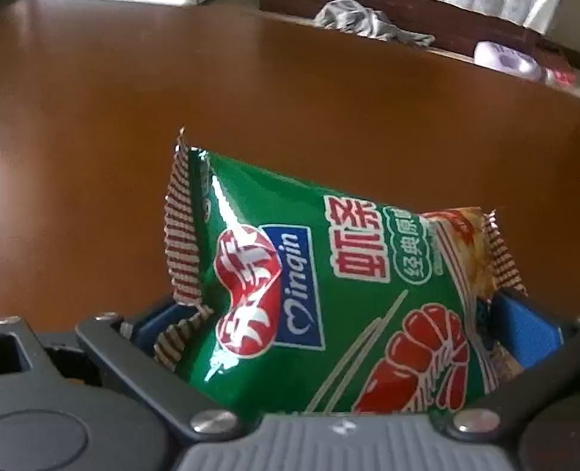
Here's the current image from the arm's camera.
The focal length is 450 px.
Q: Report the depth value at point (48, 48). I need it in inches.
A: Roughly 12.7 inches from the viewpoint.
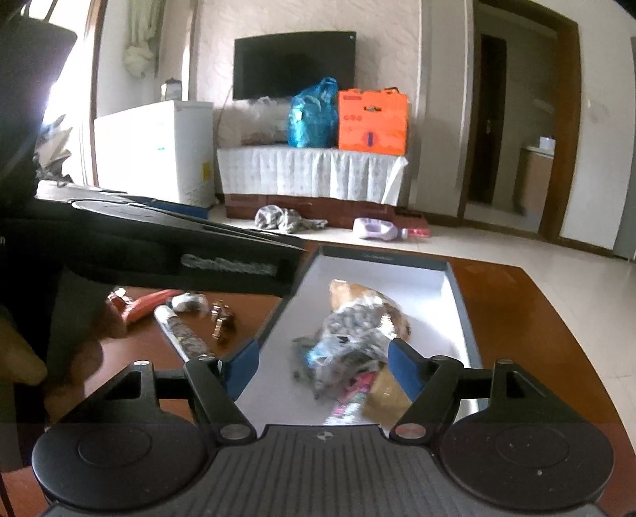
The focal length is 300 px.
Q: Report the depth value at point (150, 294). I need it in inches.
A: Roughly 11.6 inches from the viewpoint.
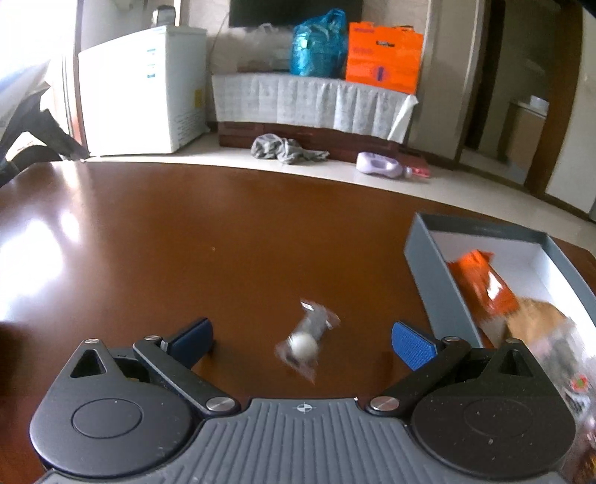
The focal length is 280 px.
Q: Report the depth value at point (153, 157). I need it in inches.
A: Roughly 58.2 inches from the viewpoint.
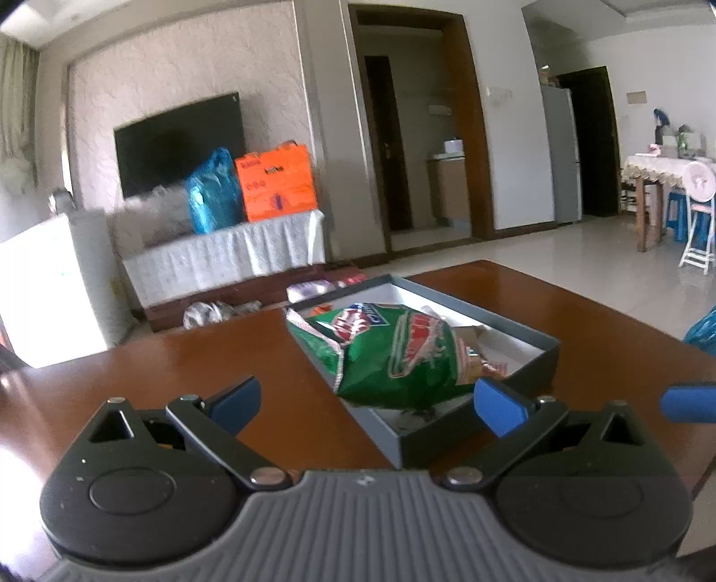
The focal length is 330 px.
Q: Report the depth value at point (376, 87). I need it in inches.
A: Roughly 113.0 inches from the viewpoint.
